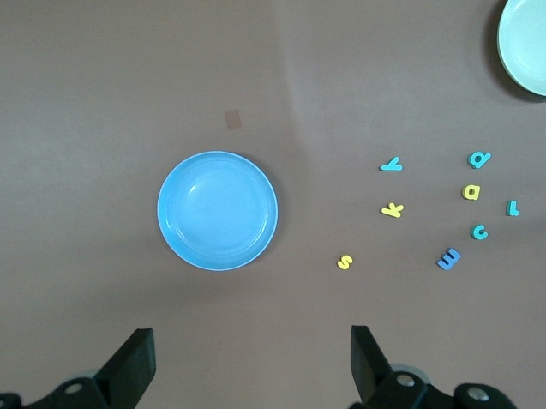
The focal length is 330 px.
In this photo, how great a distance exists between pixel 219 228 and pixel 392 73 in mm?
382

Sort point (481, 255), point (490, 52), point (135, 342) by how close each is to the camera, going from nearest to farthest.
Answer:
point (135, 342)
point (490, 52)
point (481, 255)

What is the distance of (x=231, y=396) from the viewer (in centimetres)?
61.0

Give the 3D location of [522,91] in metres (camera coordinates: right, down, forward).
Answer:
(0.408, -0.185, 0.538)

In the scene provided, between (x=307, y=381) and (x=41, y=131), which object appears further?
(x=307, y=381)

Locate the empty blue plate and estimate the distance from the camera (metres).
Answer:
(218, 211), 0.563 metres

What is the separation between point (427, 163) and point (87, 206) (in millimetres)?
582

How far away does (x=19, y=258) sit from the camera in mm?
582

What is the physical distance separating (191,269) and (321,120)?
33.8 cm

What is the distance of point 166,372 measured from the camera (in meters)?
0.60

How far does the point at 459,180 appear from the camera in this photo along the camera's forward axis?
557 millimetres

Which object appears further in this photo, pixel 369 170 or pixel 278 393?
pixel 278 393

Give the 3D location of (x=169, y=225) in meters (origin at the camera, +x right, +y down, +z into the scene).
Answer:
(-0.173, 0.034, 0.555)

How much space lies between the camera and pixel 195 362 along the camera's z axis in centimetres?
60.2

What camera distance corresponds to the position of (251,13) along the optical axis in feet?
1.74

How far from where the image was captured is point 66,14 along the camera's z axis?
532mm

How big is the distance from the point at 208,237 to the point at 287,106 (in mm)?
256

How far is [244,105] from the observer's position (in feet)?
1.79
